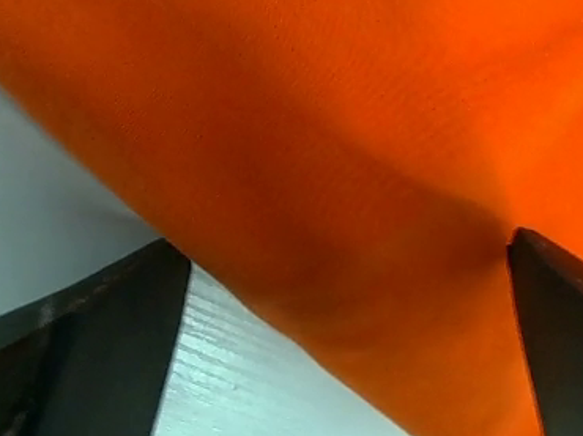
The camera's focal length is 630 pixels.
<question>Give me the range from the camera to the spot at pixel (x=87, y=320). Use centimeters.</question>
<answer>10.4 cm</answer>
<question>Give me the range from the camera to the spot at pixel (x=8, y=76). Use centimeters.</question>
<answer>11.1 cm</answer>
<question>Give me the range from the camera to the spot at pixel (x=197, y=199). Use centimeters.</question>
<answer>12.3 cm</answer>
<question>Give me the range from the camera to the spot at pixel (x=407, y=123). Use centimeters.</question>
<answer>12.7 cm</answer>
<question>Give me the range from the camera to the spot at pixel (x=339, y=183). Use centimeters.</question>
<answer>12.7 cm</answer>
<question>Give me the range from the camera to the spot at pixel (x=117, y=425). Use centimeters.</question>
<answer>11.6 cm</answer>
